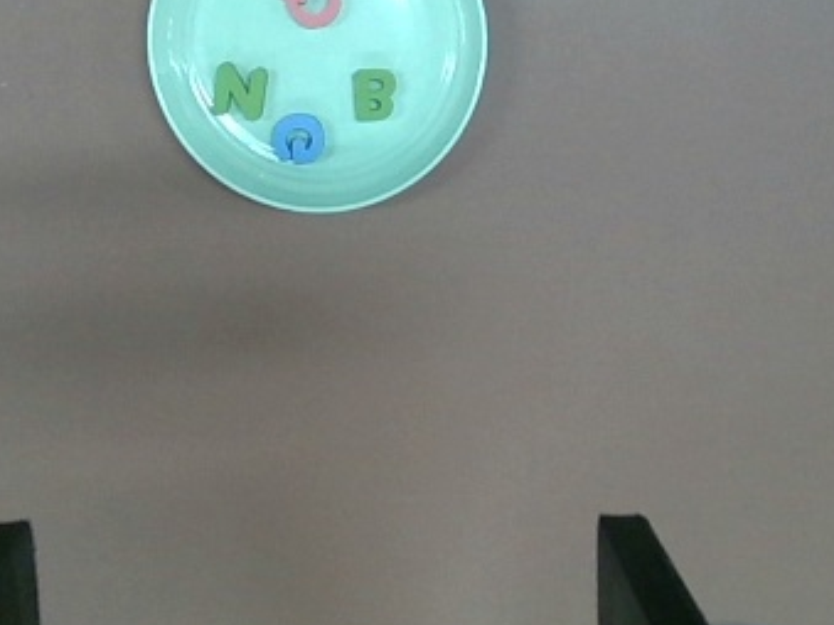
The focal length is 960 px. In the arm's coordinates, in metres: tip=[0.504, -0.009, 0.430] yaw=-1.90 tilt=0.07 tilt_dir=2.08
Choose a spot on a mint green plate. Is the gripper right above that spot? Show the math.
Mint green plate: pixel (316, 11)
Spot straight below the gripper: (387, 171)
Error right in the image ≈ -0.042 m
Error up in the image ≈ 0.096 m
Image right, in the arm's axes = (cos(yaw), sin(yaw)) = (cos(-1.90), sin(-1.90)) = (-0.323, -0.946)
Image up, in the arm's axes = (-sin(yaw), cos(yaw)) = (0.946, -0.323)
Move = error right * image right + error up * image up = -0.042 * (-0.323, -0.946) + 0.096 * (0.946, -0.323) = (0.104, 0.009) m
Goal = tip + move = (0.504, -0.009) + (0.104, 0.009) = (0.608, 0.000) m
Length of the move = sqrt(0.104^2 + 0.009^2) = 0.104 m
Lined up (within 0.02 m)? 0.104 >= 0.02, so no
